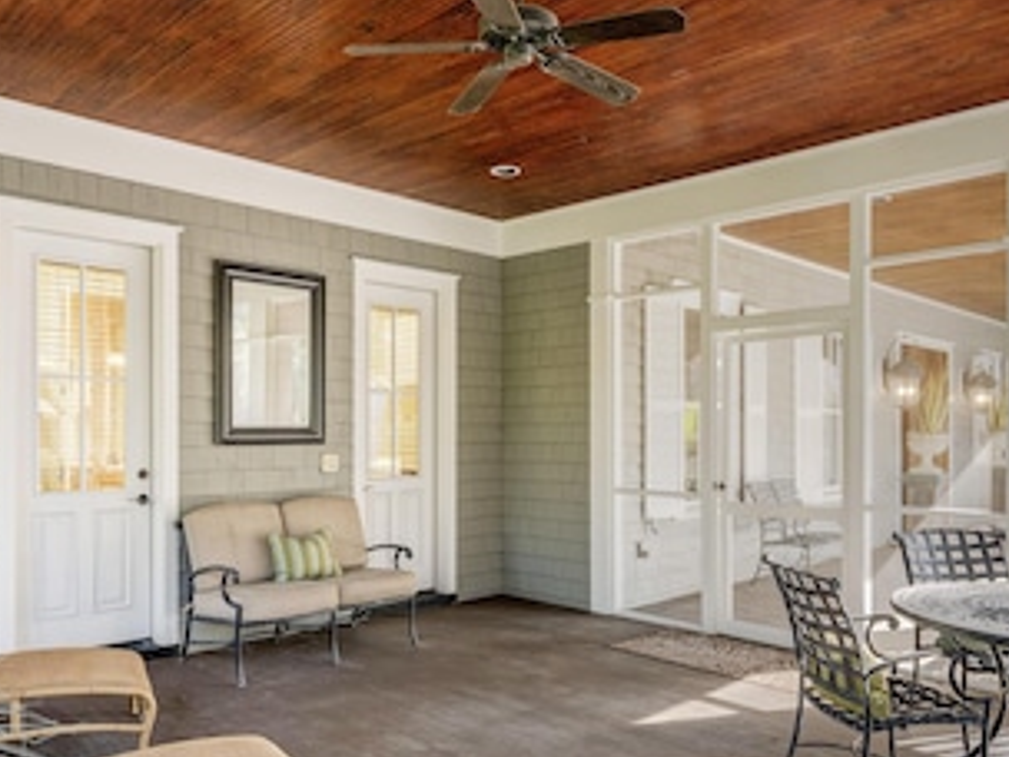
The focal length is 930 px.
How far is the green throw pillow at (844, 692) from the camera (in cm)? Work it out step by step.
Edge pixels: (809, 693), (890, 685)
Real span: about 27.9 cm
Span in pixels = sqrt((890 - 809)^2 + (693 - 685)^2) = 81 px
Distance = focal length * real span / span in pixels = 930 * 27.9 / 81 = 320.3 cm
